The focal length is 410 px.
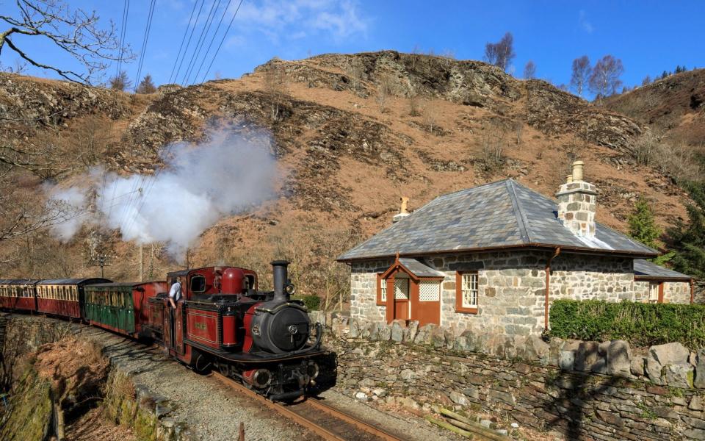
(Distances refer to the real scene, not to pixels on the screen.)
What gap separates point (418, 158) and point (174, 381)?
4312cm

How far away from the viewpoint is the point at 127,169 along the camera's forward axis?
37.2 m

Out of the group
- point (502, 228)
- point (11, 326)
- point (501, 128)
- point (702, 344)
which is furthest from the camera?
point (501, 128)

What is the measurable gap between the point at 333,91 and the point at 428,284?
56356 millimetres

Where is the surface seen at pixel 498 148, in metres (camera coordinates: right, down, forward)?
(18.73, -9.30, 52.25)

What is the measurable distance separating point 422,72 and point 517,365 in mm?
74037

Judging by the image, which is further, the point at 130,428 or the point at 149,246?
the point at 149,246

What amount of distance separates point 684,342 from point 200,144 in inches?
1704

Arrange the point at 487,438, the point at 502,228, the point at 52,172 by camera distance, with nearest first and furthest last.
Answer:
the point at 487,438
the point at 502,228
the point at 52,172

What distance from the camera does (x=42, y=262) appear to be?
2986 centimetres

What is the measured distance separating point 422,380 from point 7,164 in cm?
1067

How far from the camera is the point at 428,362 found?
9.48 meters

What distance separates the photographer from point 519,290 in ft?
36.4

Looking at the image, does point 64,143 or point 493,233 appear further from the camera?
point 64,143

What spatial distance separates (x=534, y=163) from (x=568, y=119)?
635 inches

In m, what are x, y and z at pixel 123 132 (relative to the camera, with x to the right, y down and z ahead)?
(-27.57, -10.54, 48.84)

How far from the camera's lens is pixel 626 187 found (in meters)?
43.6

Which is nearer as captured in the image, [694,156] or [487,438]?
[487,438]

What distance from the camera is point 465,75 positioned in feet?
247

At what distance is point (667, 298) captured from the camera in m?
19.0

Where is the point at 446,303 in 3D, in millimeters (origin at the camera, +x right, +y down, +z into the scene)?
(3053, 2673, 13156)

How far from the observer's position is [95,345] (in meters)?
14.6

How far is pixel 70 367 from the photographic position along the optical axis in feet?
42.2
